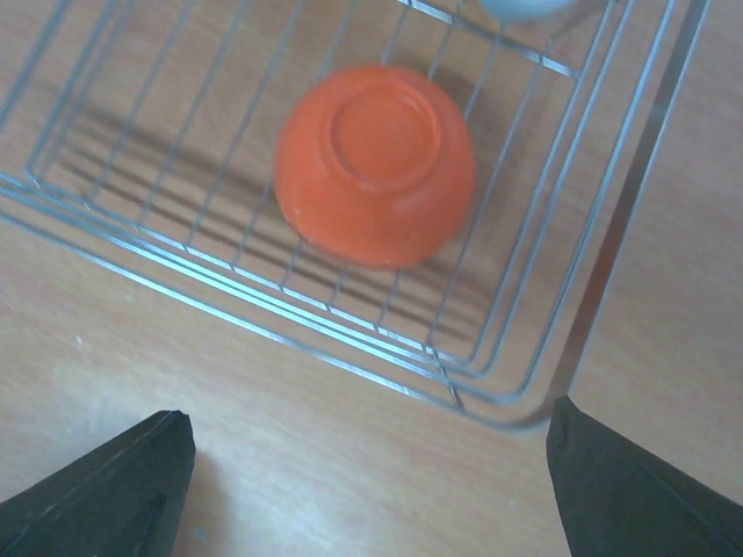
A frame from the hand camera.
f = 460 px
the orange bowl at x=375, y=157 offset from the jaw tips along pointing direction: 14.6 centimetres
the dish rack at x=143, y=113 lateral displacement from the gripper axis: left: 14.7 centimetres
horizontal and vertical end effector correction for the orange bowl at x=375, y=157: right: 0.1 centimetres, up: 2.8 centimetres
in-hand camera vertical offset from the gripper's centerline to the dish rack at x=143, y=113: up: 3.9 centimetres
